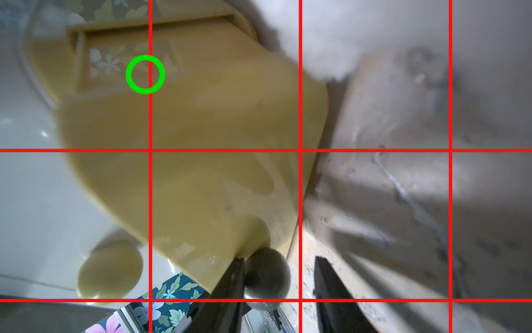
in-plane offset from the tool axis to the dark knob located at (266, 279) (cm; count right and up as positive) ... [-0.4, -0.3]
